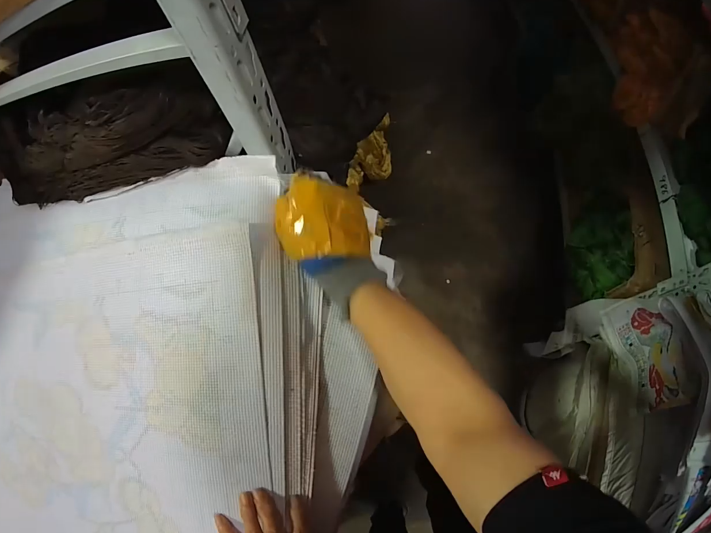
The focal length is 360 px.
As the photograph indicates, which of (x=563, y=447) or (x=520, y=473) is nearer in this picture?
(x=520, y=473)

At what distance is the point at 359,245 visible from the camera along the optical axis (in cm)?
31.4

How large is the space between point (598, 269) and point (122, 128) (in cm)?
109.7

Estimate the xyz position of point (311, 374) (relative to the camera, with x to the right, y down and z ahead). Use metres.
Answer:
(-0.039, 0.102, 0.322)

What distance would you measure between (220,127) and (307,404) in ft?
0.970

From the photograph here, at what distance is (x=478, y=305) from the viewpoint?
1125mm

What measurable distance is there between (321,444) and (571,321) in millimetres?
734

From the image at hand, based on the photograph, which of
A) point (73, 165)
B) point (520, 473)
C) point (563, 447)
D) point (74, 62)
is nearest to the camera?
point (520, 473)

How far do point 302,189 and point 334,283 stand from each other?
0.090 metres

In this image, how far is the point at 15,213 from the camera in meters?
0.337

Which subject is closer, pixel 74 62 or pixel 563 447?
pixel 74 62

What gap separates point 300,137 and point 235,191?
103 mm

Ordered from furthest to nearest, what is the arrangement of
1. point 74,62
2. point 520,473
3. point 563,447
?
point 563,447
point 74,62
point 520,473

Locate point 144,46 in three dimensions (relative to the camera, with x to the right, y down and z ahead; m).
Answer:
(-0.160, -0.183, 0.209)

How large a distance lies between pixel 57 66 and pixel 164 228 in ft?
0.704

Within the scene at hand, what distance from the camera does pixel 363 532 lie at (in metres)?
0.874

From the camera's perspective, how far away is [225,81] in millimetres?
235

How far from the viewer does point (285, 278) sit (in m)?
0.334

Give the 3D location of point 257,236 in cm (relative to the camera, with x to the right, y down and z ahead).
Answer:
(-9.4, -2.9, 33.1)

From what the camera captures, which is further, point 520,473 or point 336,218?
point 336,218

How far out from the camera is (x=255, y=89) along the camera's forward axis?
0.274 meters

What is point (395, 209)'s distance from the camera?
1.254 metres

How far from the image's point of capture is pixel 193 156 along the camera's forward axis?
341 millimetres
